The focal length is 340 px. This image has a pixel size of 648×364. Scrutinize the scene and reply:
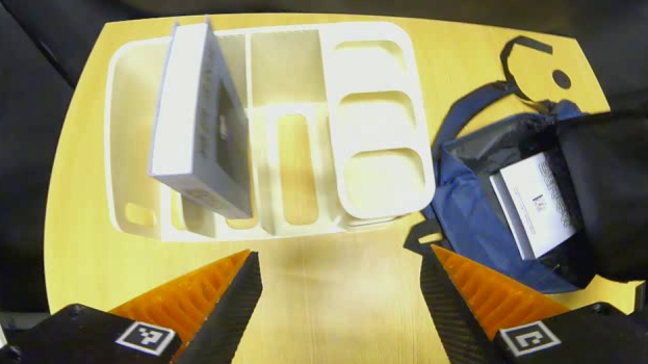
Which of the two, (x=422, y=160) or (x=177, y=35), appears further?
(x=422, y=160)

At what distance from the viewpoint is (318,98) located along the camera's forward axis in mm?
468

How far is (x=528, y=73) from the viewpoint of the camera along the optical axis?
20.77 inches

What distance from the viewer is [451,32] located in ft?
1.79

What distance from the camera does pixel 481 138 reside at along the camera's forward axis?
0.42m

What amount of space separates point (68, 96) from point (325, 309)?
85.2cm

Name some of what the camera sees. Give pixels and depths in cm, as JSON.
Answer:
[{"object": "counter", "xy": [322, 345], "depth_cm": 40.2}, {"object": "bookshelf", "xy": [376, 128], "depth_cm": 32.0}]

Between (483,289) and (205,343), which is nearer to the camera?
(205,343)

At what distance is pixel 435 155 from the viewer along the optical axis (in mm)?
467

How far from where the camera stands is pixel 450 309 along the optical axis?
4.26 inches

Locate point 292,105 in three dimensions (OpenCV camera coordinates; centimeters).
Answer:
(-4.7, -12.7, 47.5)

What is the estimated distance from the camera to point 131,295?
398 millimetres

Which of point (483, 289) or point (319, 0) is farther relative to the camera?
point (319, 0)

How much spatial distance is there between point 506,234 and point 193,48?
478 mm

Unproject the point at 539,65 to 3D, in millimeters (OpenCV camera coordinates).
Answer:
(447, -254, 535)

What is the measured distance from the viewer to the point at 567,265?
16.30 inches

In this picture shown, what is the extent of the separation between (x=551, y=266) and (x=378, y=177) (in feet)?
1.18

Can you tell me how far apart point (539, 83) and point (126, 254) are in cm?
79.6
